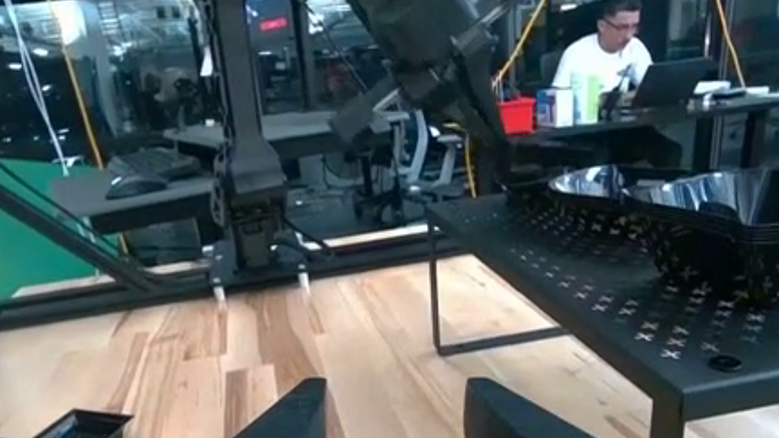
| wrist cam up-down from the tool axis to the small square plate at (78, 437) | Down by 20 cm |
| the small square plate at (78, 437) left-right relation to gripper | Left |
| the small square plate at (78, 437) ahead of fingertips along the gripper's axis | 29 cm |
